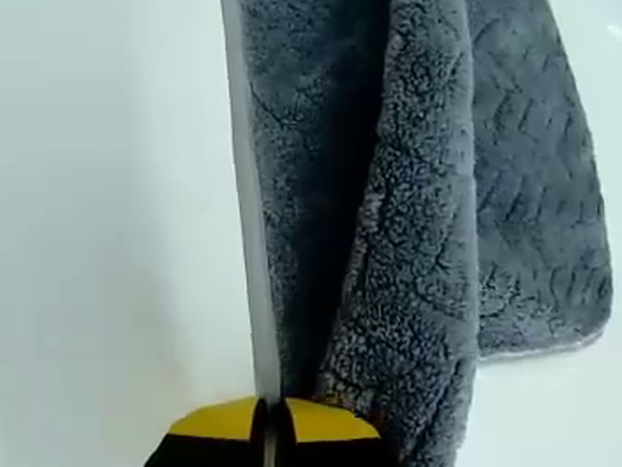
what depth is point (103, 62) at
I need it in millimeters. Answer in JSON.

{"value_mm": 128}

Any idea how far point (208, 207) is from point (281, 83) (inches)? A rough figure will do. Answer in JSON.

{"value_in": 2}

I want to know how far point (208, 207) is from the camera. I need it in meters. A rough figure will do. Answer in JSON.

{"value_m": 0.13}

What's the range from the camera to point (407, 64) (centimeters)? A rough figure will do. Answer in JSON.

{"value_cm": 13}

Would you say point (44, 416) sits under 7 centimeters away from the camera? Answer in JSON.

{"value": false}

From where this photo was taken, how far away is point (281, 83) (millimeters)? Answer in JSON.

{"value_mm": 136}

